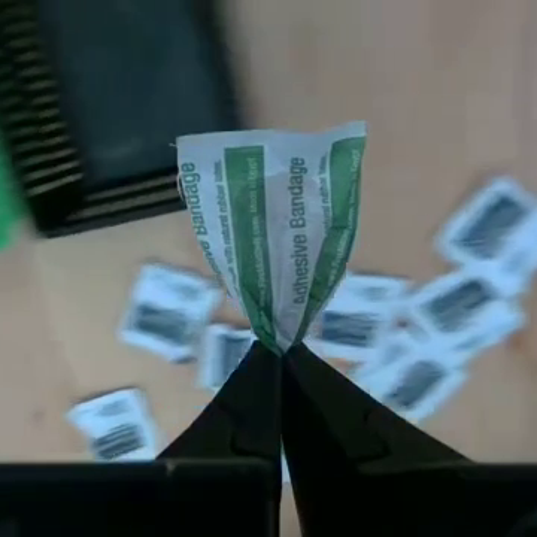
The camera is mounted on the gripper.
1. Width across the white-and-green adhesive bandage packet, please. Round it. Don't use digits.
three centimetres
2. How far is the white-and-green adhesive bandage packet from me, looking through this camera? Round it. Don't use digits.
nine centimetres
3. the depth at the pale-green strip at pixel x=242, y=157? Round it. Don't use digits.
nine centimetres
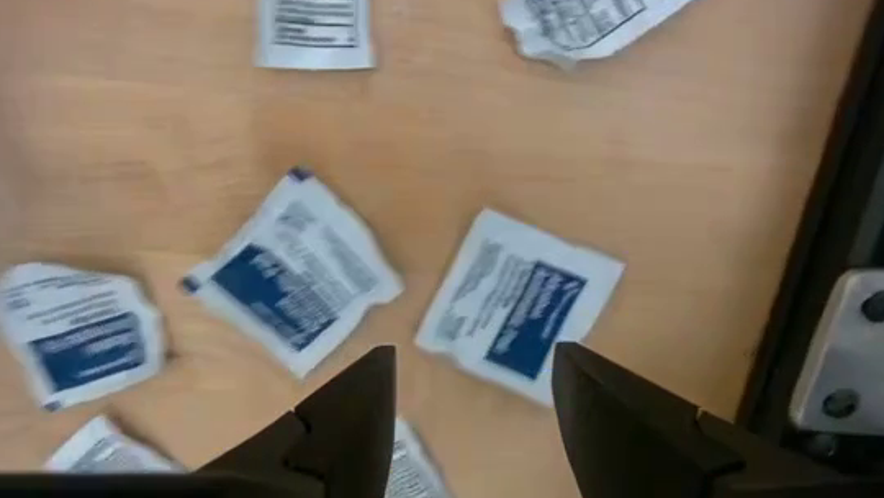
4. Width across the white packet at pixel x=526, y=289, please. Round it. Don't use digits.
five centimetres
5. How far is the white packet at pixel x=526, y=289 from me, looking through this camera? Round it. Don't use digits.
seventeen centimetres
